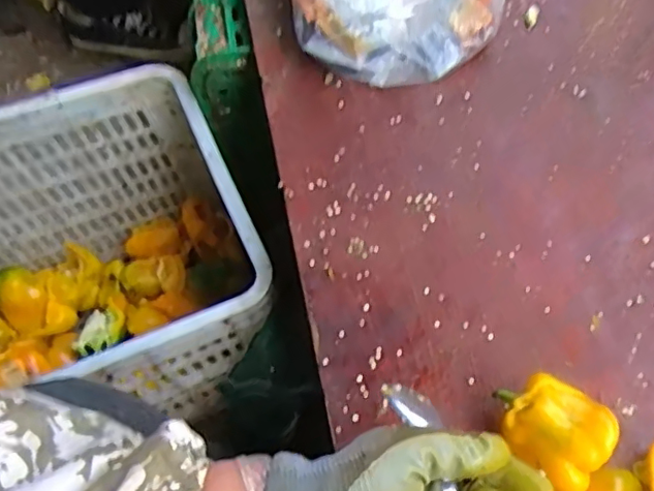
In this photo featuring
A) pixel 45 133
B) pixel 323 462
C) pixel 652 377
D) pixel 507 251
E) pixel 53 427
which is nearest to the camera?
pixel 323 462

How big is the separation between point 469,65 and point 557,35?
0.127m

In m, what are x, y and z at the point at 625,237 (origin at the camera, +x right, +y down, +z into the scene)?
(0.278, -0.009, 0.505)

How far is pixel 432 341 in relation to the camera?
1.572 ft

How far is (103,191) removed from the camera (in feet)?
2.982

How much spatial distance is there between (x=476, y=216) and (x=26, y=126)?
0.550m

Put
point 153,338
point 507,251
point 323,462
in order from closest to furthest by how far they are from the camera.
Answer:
point 323,462
point 507,251
point 153,338

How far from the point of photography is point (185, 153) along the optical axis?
92.1 cm

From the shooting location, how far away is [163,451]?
0.275 m

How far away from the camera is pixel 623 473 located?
0.376 meters

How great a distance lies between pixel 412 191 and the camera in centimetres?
56.3

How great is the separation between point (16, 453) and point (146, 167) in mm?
661

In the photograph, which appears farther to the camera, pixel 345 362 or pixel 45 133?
pixel 45 133

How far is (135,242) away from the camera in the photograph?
3.071 ft

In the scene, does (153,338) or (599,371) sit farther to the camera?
(153,338)

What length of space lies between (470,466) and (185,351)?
1.315 ft

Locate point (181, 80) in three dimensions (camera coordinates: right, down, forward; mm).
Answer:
(-162, -190, 770)

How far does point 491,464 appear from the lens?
0.294 metres

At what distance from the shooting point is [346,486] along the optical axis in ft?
0.855

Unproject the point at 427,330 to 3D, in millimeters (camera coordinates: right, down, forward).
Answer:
(87, 73, 484)

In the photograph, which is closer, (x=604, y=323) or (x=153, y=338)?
(x=604, y=323)

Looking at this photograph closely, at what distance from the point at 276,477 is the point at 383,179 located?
1.186ft

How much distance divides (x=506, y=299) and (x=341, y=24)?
0.339 m
